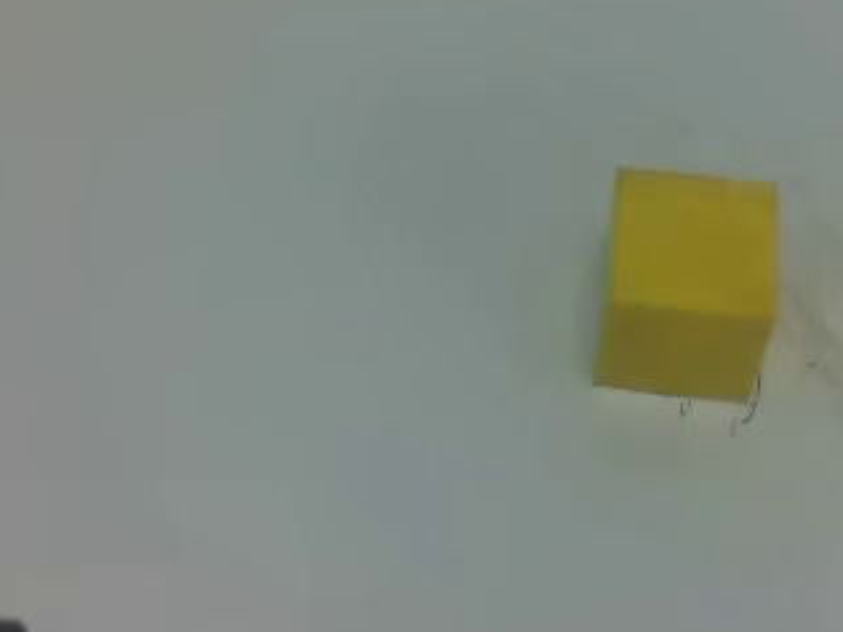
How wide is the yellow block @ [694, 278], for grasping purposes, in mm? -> Approximately 38 mm
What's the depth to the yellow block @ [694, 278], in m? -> Approximately 0.366 m
